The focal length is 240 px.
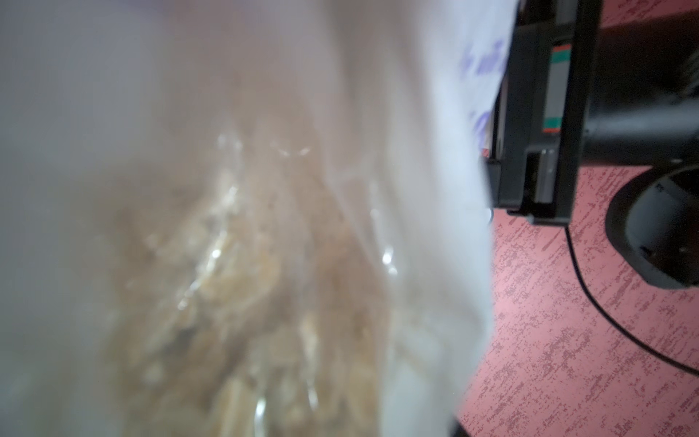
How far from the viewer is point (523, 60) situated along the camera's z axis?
9.5 centimetres

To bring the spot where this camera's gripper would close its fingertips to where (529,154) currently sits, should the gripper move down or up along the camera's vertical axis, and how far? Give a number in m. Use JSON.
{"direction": "up", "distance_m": 0.074}

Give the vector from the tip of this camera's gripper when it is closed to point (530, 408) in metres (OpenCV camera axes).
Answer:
(0.399, 0.341, 0.434)

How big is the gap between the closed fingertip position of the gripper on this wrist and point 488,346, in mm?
592

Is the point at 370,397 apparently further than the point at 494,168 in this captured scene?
No

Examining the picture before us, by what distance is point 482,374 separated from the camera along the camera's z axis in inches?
21.43

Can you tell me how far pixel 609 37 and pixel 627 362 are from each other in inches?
28.31

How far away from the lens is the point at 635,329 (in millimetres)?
496

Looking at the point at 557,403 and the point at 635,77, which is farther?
the point at 557,403

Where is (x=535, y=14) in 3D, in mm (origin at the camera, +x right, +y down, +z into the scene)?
(73, -71, 94)

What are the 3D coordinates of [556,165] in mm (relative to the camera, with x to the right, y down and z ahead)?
(87, -19, 101)

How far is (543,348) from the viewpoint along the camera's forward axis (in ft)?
1.73

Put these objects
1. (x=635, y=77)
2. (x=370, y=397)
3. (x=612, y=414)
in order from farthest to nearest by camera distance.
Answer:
(x=612, y=414)
(x=635, y=77)
(x=370, y=397)

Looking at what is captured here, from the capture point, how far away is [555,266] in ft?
1.73

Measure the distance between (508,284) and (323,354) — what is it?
0.60 m

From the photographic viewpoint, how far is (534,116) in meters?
0.10

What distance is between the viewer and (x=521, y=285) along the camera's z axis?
53.6cm

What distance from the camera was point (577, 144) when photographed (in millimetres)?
95

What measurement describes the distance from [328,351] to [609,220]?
0.20 metres

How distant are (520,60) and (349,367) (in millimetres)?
124

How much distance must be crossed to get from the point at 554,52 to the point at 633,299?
0.69 meters

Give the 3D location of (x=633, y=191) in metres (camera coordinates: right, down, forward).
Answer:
(0.171, -0.012, 0.145)

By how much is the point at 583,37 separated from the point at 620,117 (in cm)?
3.2

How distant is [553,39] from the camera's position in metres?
0.09

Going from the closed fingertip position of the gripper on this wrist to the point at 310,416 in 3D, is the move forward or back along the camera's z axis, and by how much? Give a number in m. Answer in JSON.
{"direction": "back", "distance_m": 0.024}

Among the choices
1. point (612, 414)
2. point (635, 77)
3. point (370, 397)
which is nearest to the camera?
point (370, 397)

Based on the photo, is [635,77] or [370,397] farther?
[635,77]
